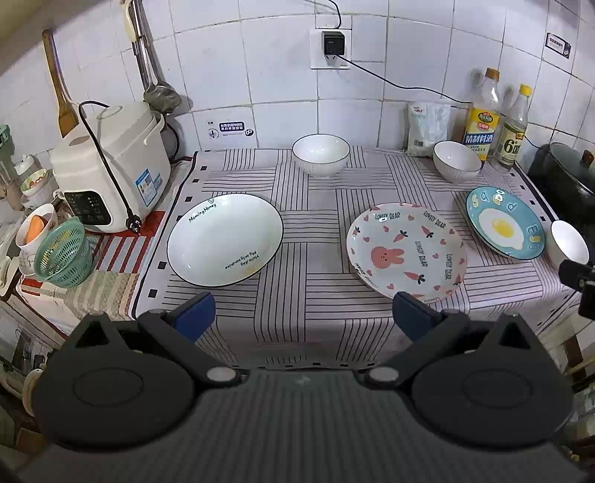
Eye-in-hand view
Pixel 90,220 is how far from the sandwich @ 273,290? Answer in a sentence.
This photo doesn't show any sandwich.
